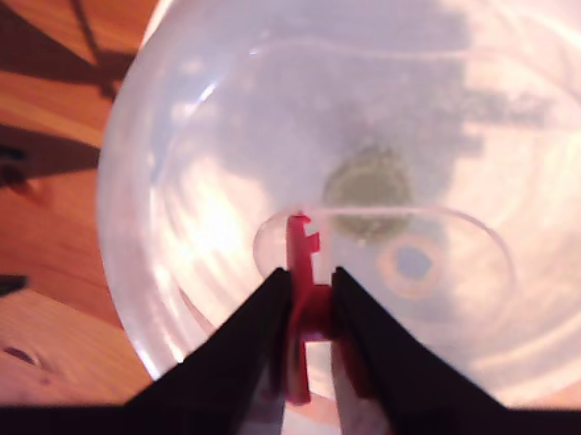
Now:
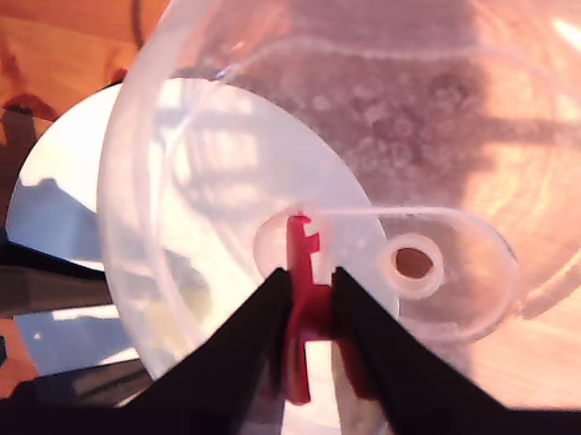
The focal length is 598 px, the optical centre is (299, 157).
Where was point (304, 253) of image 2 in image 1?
moved
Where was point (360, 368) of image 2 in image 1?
on the gripper
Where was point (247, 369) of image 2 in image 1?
on the gripper
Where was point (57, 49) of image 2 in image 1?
out of view
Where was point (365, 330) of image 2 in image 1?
on the gripper
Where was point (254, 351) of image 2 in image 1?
on the gripper
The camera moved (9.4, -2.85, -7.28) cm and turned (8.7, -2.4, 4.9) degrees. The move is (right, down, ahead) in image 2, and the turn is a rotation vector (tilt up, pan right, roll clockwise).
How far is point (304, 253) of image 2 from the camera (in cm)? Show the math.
Same point in image 1: it moved, so can't triangulate
Depth ≈ 12.5 cm
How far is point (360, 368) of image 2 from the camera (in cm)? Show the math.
Same point in image 1: it moves with the camera, so can't triangulate
Depth ≈ 9.3 cm
